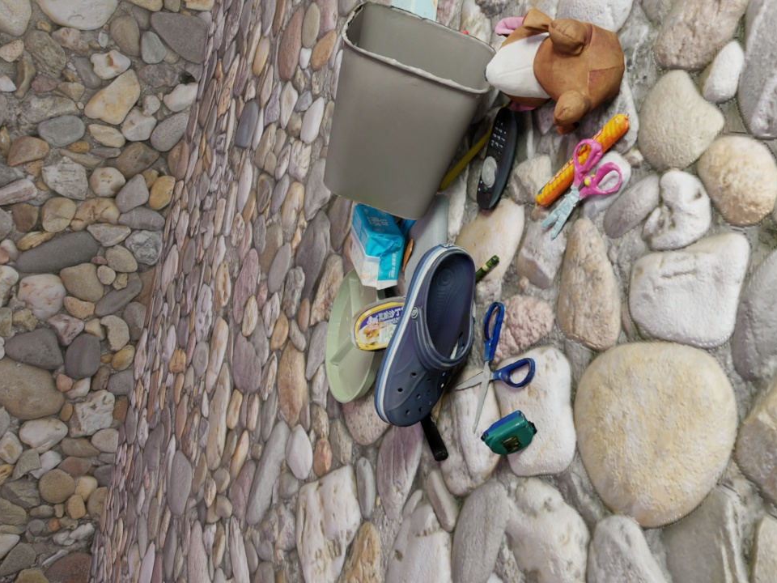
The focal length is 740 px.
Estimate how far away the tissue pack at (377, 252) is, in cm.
114.8
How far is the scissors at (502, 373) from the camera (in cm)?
93.5
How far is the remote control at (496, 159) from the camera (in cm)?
97.6
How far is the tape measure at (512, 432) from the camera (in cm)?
85.1
